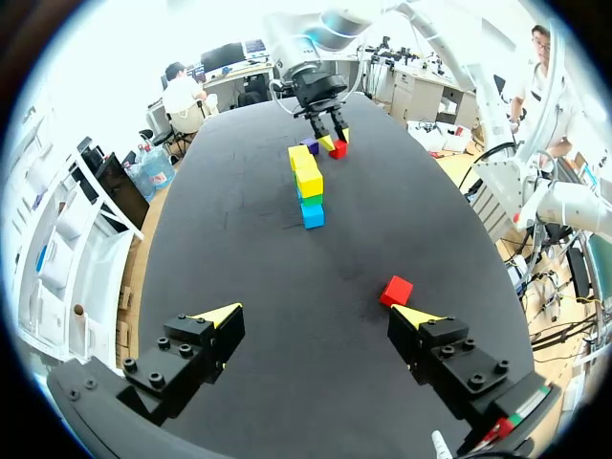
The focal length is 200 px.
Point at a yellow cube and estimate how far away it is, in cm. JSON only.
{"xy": [309, 177], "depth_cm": 25.9}
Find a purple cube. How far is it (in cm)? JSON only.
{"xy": [316, 143], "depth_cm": 41.9}
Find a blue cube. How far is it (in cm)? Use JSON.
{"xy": [313, 214], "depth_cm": 30.1}
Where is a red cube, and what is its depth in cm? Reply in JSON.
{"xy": [398, 291], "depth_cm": 22.9}
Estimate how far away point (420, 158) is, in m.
0.431
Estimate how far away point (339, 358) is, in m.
0.212
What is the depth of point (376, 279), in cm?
26.9
